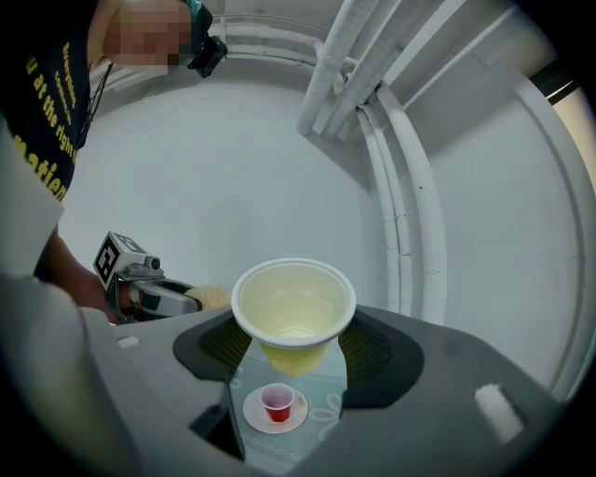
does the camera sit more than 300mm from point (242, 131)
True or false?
True.

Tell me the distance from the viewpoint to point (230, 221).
708mm.

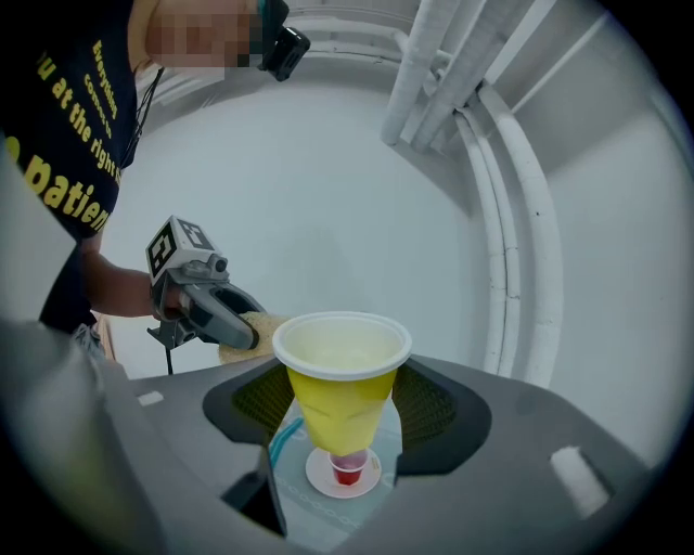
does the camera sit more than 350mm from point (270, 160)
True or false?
True.

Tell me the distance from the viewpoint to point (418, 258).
767mm.

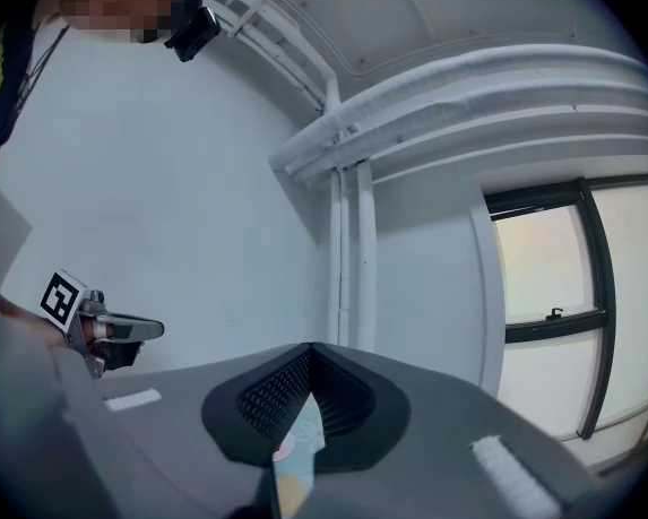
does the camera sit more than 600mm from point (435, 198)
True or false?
True.

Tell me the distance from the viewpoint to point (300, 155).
964mm.

